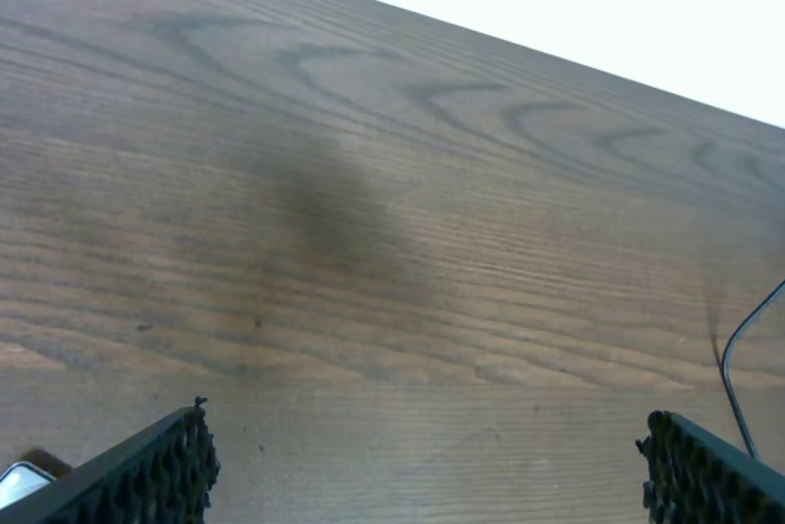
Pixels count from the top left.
Compute the lateral displacement of the phone from the center of the fingertips.
1) left 8 in
2) right 8 in
-> 1
I need the approach-axis distance from the fingertips to the phone.
1) 2 in
2) 3 in
-> 2
